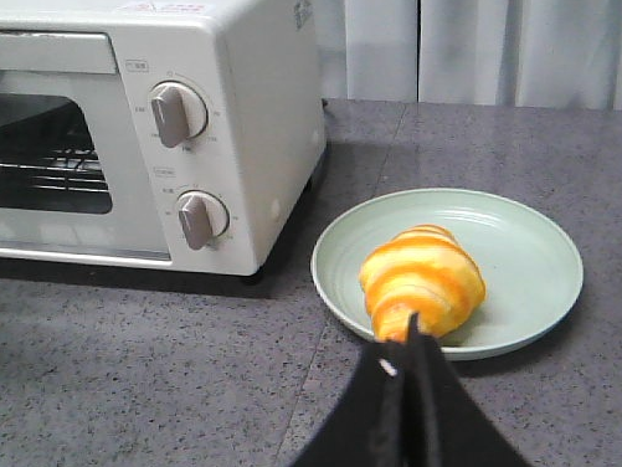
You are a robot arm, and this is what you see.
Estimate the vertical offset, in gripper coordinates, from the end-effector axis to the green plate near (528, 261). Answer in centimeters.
Down 12.6 centimeters
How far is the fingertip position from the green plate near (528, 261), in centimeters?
Approx. 37.1 centimeters
